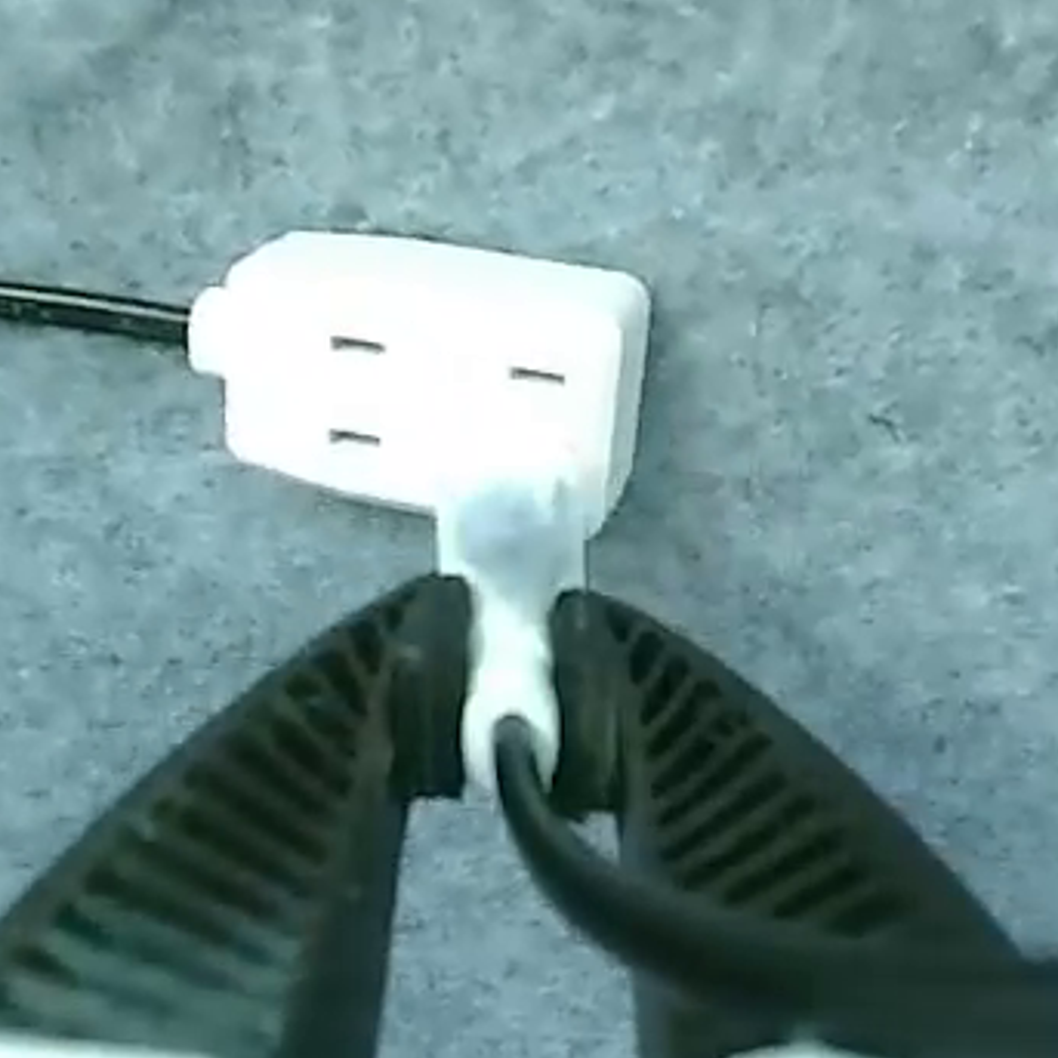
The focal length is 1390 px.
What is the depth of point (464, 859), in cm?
21.0
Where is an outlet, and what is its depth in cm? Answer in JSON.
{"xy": [374, 359], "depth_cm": 16.4}
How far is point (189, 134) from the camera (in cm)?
17.5
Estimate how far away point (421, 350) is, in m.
0.162
